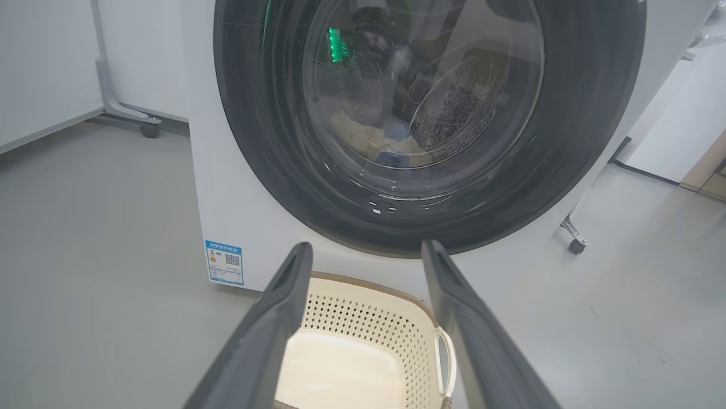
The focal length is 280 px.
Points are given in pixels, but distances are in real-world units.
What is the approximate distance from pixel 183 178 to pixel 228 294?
408 millimetres

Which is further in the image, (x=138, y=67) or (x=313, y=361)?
(x=138, y=67)

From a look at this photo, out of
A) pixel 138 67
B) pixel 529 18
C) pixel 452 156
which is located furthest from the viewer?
pixel 138 67

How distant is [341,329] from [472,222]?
10.93 inches

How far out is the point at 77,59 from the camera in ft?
2.202

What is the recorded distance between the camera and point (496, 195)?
13.87 inches

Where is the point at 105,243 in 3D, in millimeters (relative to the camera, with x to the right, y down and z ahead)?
(-492, 74, 525)

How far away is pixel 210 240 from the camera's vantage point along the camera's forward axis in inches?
16.08

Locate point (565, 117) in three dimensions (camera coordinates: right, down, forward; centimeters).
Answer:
(21.1, -9.0, 28.9)

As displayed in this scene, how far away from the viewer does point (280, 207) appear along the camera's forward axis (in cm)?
38.4

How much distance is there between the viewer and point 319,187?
1.148 ft

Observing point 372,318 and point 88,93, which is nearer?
point 372,318

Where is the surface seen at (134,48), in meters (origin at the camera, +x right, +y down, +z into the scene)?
(-0.596, -0.409, 0.702)

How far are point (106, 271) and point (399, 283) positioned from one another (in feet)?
1.692

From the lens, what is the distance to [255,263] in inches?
17.39

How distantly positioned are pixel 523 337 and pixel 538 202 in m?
0.453

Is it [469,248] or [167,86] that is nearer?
[469,248]

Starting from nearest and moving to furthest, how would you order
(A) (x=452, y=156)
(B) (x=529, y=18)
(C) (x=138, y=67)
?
1. (B) (x=529, y=18)
2. (A) (x=452, y=156)
3. (C) (x=138, y=67)

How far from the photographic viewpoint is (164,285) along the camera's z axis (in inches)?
19.32

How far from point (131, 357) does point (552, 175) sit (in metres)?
0.600

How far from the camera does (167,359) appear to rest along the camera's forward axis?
0.402 m

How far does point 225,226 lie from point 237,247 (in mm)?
40

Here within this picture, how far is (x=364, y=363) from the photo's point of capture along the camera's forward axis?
46.3cm
